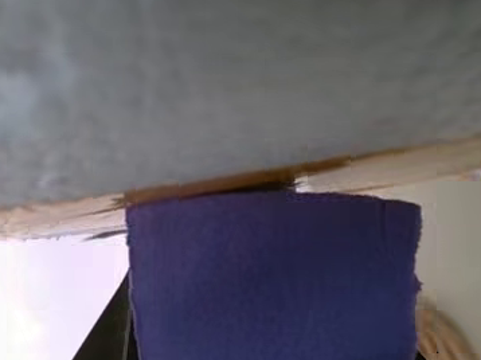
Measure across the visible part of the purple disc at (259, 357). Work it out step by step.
True size ≈ 3.3 cm
Edges: (139, 357), (414, 357)
Apparent size = 414 - 139 = 275 px
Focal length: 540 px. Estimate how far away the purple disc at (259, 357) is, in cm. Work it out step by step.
Depth = focal length × true size / apparent size = 540 × 3.3 / 275 = 6.5 cm
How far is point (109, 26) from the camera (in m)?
0.045
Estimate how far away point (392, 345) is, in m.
0.062
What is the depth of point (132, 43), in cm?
4.6
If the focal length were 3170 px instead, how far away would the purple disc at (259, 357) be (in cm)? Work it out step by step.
Depth = focal length × true size / apparent size = 3170 × 3.3 / 275 = 38.0 cm
